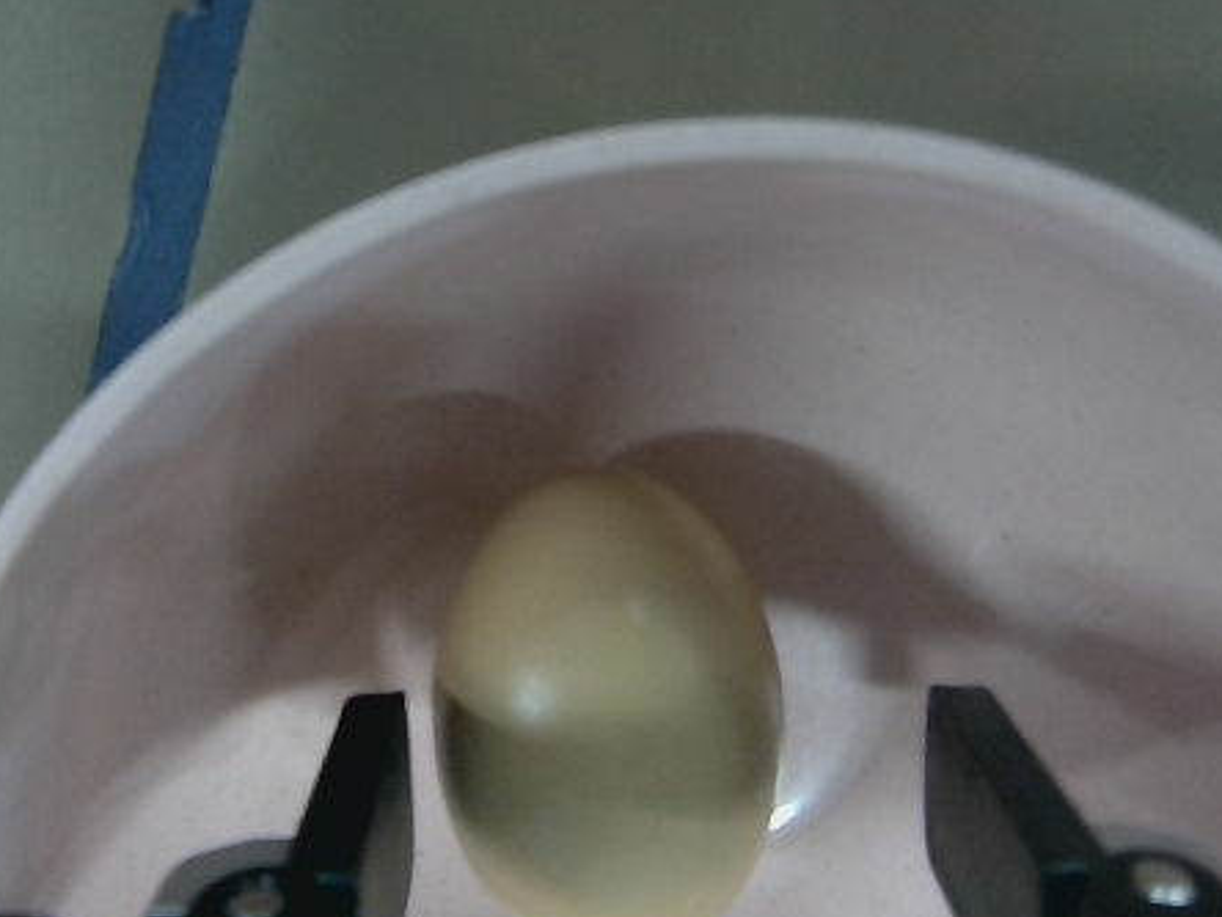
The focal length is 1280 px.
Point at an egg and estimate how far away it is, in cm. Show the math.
Position in the image: (606, 689)
Edges: (436, 713), (780, 713)
Size in the image = 780 - 436 = 344 px
True size ~ 3.9 cm
Distance = focal length * true size / size in the image = 1280 * 3.9 / 344 = 14.5 cm
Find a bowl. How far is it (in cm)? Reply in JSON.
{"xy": [1016, 436], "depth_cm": 15.2}
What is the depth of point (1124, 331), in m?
0.13
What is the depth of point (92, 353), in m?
0.17
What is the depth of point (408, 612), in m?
0.16
